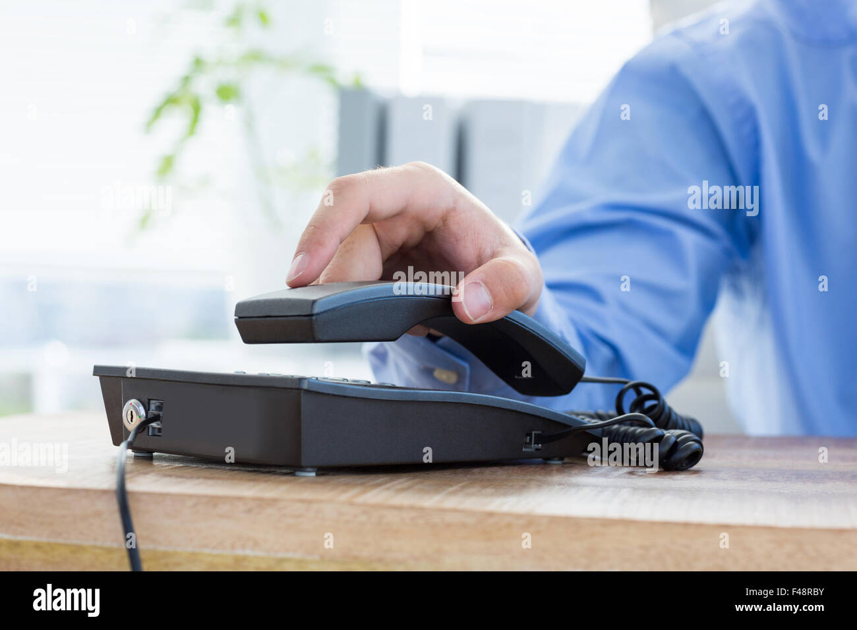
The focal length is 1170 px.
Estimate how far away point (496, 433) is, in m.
0.573
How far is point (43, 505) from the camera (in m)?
0.491
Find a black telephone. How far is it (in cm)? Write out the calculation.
Location: (380, 410)
Opposite edges: (102, 388), (697, 422)
Size in the image = √((697 - 102)² + (422 - 388)²) = 596 px
Real size ≈ 28.4 cm
Depth = focal length · real size / size in the image = 1170 · 28.4 / 596 = 55.8 cm
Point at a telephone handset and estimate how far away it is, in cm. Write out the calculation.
Location: (405, 312)
Opposite edges: (240, 302), (585, 361)
Size in the image = √((585 - 240)² + (361 - 302)²) = 350 px
Real size ≈ 17.3 cm
Depth = focal length · real size / size in the image = 1170 · 17.3 / 350 = 57.8 cm
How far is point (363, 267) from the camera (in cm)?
71.0
